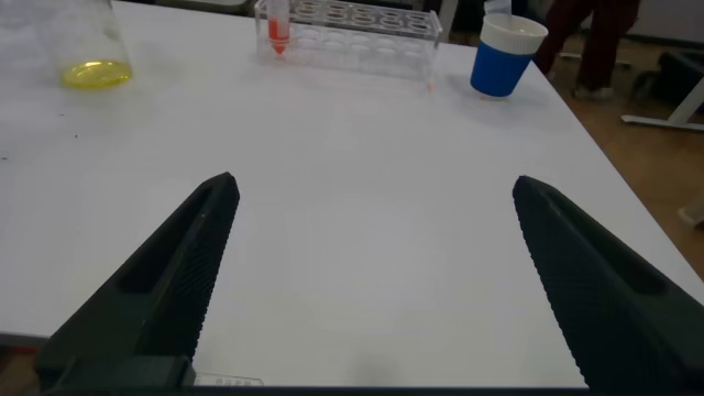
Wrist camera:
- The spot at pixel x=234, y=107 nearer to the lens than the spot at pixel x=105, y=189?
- no
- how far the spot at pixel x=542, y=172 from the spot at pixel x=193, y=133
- 36.9 centimeters
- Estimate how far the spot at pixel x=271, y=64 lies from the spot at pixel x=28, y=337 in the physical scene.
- 40.3 centimeters
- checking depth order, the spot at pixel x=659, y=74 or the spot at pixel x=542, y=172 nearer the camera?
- the spot at pixel x=542, y=172
